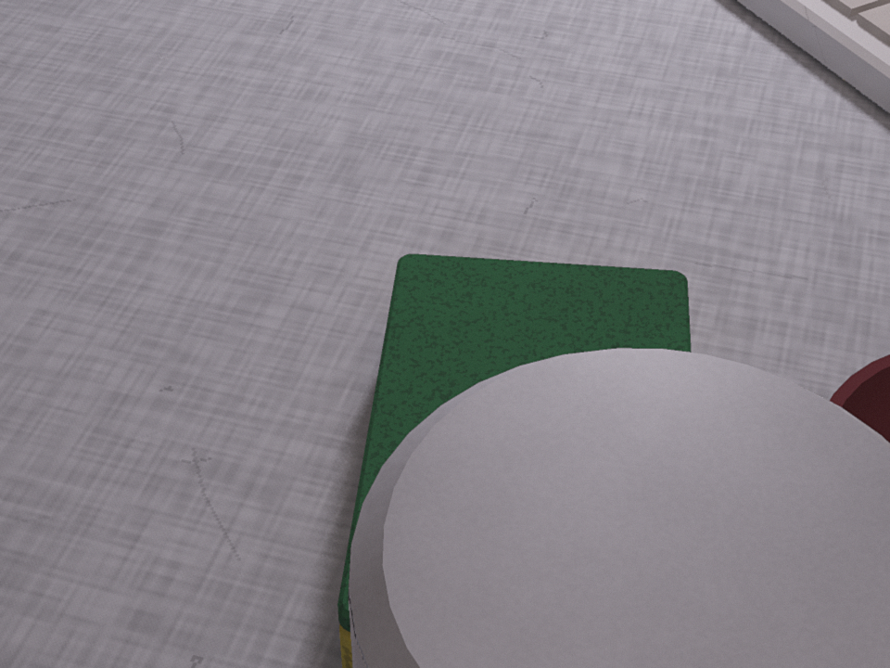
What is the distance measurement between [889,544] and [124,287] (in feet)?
0.788

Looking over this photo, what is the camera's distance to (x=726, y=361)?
0.617ft

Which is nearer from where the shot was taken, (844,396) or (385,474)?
(385,474)

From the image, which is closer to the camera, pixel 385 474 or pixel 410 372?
pixel 385 474

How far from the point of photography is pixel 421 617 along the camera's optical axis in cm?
15.8

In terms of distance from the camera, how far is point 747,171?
0.400 meters

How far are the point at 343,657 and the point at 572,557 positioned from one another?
0.118m

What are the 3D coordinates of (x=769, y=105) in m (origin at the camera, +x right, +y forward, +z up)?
(0.096, 0.424, 0.068)

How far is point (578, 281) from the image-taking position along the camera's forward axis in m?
0.328

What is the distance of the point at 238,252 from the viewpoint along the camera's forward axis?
373mm

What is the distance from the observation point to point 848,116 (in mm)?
420

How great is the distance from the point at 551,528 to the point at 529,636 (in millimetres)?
15

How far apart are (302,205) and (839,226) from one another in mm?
144

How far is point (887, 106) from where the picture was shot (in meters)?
0.418

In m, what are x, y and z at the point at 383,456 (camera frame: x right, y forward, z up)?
(-0.012, 0.289, -0.025)

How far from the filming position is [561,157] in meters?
0.404

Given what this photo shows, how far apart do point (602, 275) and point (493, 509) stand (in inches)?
6.57

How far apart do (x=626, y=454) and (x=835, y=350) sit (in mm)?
187

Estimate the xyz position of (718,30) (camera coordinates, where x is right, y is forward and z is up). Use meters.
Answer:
(0.087, 0.454, 0.096)

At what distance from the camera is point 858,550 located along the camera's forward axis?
0.165 metres

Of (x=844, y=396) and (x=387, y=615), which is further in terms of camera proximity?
(x=844, y=396)
